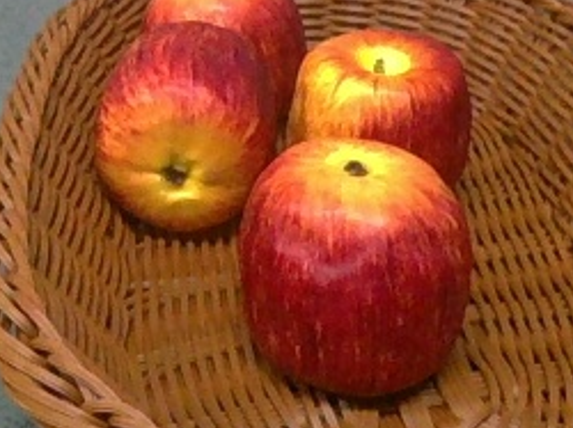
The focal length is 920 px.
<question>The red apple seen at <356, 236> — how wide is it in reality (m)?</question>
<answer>0.064 m</answer>
